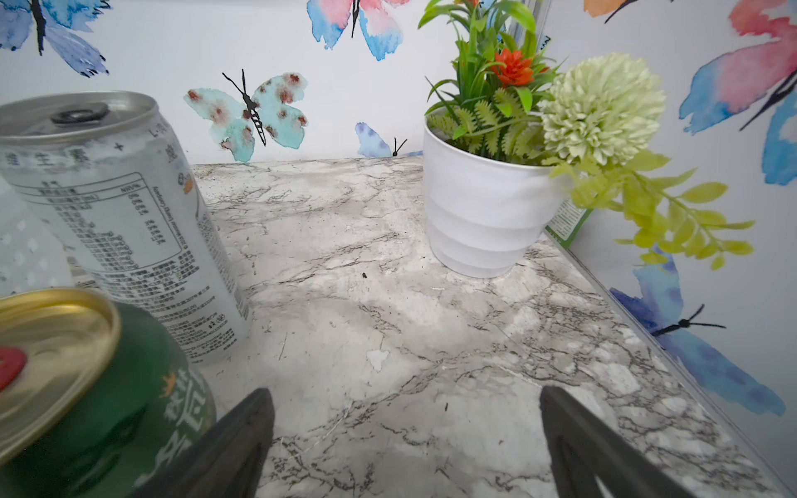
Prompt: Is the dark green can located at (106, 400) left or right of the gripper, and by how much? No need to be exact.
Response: Should be 0.08 m left.

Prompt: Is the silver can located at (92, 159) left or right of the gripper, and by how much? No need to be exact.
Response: Should be 0.11 m left.

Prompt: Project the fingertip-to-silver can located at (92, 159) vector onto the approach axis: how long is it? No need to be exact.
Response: About 0.04 m, forward only.

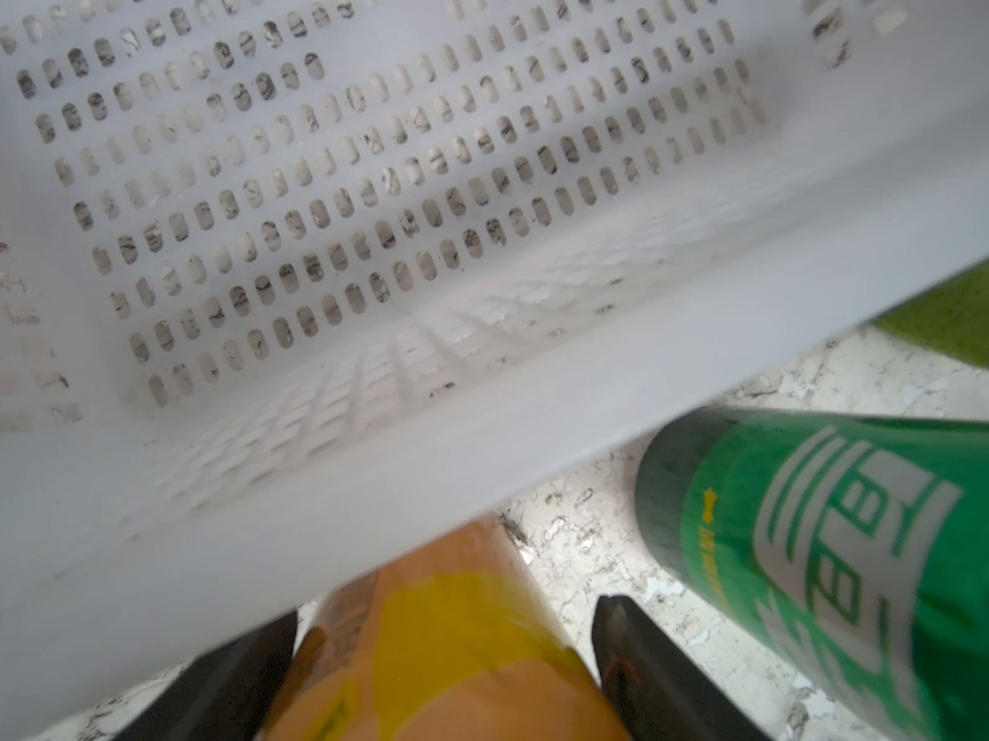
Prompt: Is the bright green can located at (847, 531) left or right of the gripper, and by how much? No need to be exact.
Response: Should be 0.08 m right.

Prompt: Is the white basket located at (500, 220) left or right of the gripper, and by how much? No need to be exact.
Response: Should be 0.02 m right.

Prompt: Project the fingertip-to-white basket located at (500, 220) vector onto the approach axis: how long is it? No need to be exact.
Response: About 0.10 m, forward only.

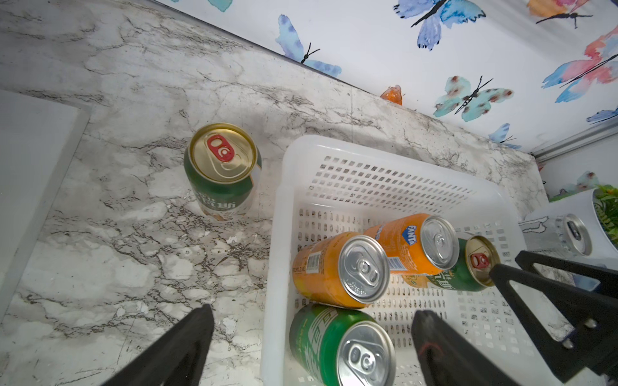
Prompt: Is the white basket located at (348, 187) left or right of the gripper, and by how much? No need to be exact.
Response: Should be 0.05 m right.

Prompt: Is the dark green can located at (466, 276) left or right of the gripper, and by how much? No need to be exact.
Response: Should be 0.17 m right.

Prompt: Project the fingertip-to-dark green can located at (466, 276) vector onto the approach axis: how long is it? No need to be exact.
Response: About 0.11 m, forward only.

